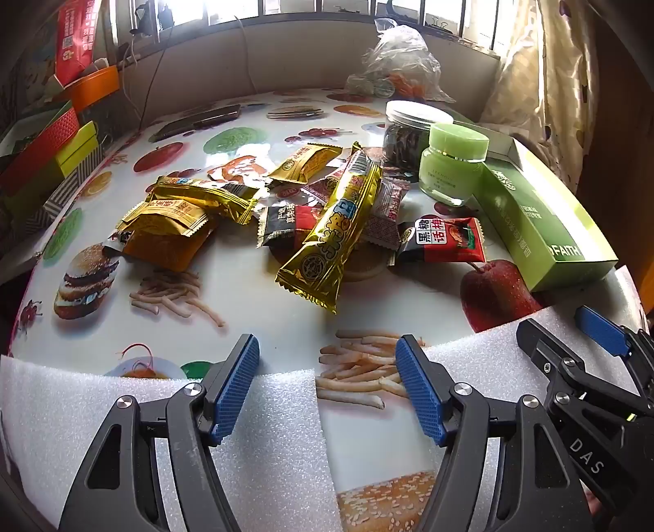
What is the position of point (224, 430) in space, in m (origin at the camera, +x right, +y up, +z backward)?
(-0.033, -0.051, -0.067)

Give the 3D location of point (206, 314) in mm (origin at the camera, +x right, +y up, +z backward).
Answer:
(-69, -23, -134)

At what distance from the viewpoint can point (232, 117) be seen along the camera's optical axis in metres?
0.345

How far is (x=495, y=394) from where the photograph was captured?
0.098 metres

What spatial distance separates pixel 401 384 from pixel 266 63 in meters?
0.683

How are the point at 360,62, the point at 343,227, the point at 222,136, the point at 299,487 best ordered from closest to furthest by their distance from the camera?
1. the point at 299,487
2. the point at 343,227
3. the point at 222,136
4. the point at 360,62

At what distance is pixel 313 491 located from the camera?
0.250 ft

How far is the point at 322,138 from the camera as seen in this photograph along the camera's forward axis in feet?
0.892

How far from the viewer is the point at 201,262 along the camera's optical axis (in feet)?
0.513

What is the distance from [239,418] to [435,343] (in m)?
0.107

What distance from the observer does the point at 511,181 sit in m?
0.232

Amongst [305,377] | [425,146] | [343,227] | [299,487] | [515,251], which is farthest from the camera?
[425,146]

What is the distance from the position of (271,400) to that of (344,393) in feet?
0.113

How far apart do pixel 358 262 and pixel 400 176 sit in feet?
0.391

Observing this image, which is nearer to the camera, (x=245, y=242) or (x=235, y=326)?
(x=235, y=326)

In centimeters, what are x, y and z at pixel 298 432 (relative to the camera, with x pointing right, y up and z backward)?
(-1.2, -6.8, -9.4)

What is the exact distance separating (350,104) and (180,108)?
0.431 meters

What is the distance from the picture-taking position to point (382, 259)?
158 mm

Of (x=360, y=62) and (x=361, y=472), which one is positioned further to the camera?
(x=360, y=62)

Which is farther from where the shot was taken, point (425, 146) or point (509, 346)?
point (425, 146)

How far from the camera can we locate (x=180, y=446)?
4.8cm

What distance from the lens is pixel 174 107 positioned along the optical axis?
446 mm

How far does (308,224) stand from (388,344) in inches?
3.41
